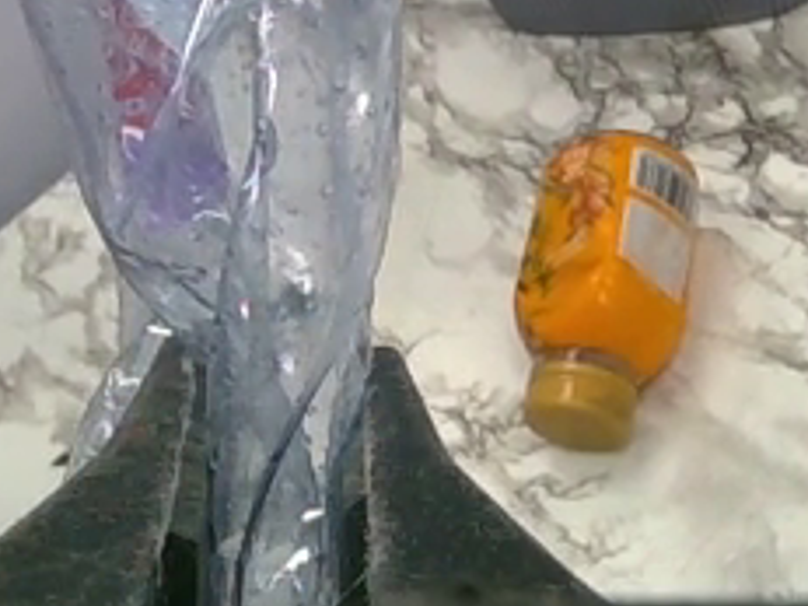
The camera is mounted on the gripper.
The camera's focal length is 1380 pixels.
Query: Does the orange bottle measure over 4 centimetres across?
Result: yes
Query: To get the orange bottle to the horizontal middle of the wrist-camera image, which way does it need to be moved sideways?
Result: left
